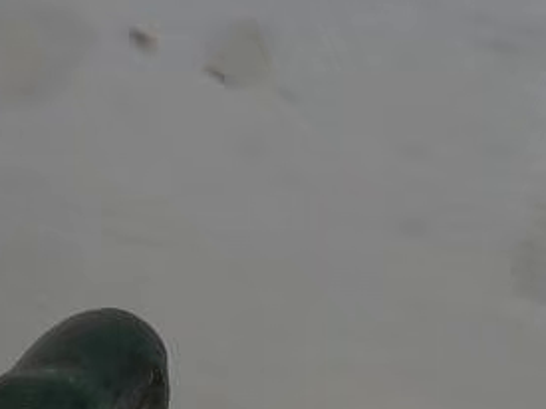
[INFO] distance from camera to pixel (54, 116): 35 cm.
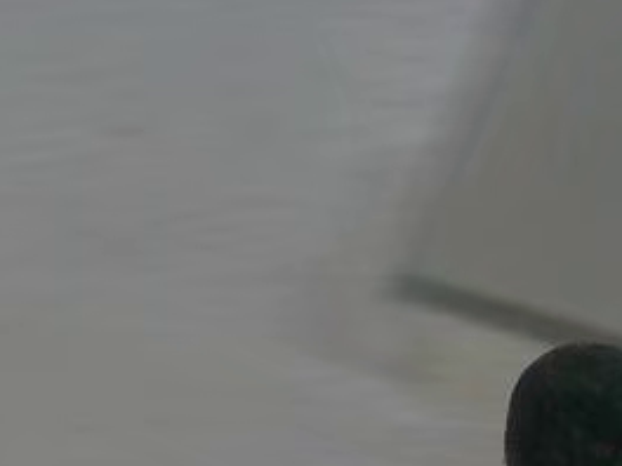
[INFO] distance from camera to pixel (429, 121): 22 cm.
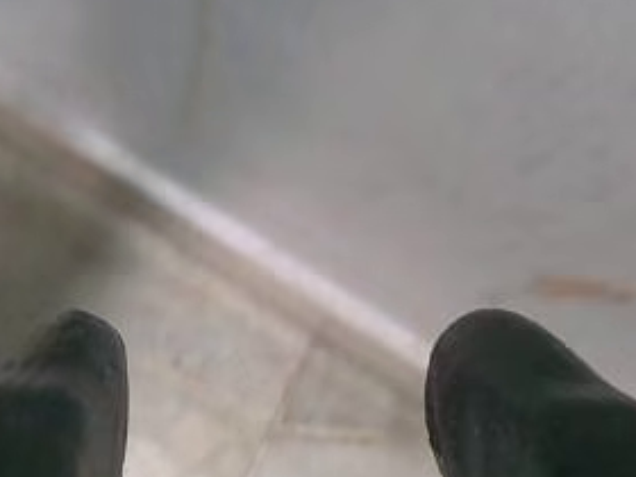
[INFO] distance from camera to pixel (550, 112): 26 cm.
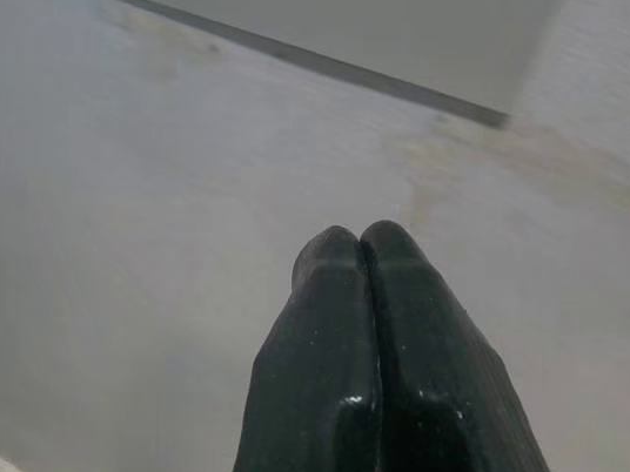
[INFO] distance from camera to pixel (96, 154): 43 cm.
